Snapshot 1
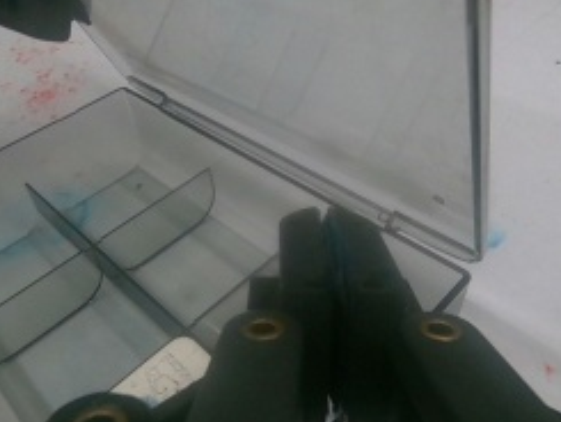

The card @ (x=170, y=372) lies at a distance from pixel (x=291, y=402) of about 9.6 centimetres.
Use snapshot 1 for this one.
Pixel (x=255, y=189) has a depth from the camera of 20.4 centimetres.
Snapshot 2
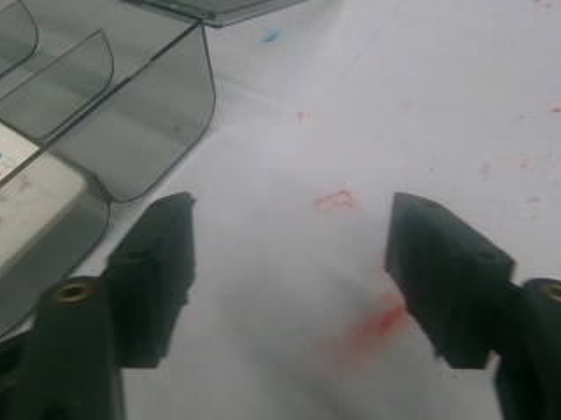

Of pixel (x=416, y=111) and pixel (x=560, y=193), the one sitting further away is pixel (x=416, y=111).
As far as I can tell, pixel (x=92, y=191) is 11.8 centimetres from the camera.
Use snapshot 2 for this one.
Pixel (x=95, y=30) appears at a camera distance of 16.9 centimetres.
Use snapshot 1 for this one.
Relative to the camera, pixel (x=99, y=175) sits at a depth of 25.3 centimetres.
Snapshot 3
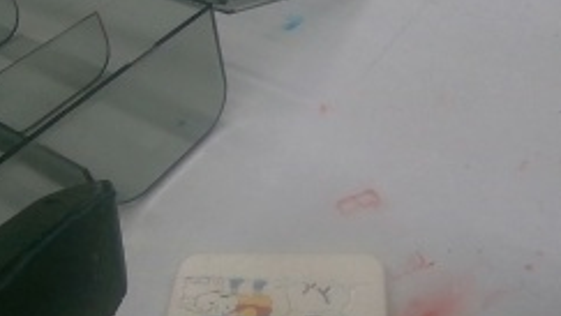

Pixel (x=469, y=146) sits 16.9 centimetres from the camera.
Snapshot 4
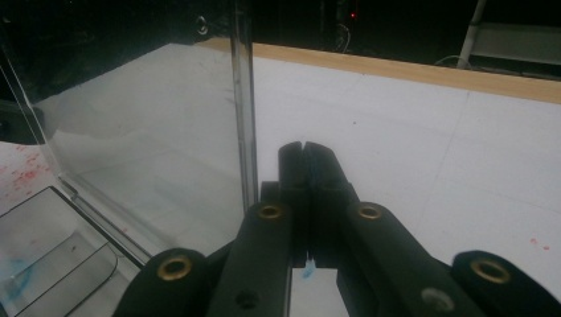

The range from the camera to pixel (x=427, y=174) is 22.5 centimetres.
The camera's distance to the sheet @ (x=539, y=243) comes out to 17.2 centimetres.
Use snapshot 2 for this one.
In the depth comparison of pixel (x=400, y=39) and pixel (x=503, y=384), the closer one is pixel (x=503, y=384).
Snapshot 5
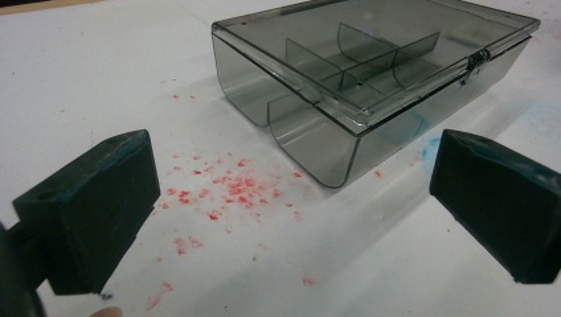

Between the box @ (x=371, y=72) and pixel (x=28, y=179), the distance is 23.0 centimetres.
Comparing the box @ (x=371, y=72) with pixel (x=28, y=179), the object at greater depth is the box @ (x=371, y=72).
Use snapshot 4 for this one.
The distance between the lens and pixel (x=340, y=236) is 7.3 centimetres.
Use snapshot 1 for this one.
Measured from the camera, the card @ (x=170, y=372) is 14.2 centimetres away.
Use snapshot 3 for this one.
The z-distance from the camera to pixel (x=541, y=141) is 16.7 centimetres.
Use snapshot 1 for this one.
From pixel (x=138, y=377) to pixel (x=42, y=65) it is 30.1 centimetres.
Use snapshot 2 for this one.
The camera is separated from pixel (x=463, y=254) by 7.2 centimetres.
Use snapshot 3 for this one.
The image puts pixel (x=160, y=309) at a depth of 13.8 centimetres.
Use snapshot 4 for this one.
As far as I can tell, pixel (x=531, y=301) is 4.8 centimetres from the camera.
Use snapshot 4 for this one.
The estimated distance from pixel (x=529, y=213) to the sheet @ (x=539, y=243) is 2.4 centimetres.
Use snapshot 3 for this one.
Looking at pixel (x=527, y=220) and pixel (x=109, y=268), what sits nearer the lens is pixel (x=109, y=268).
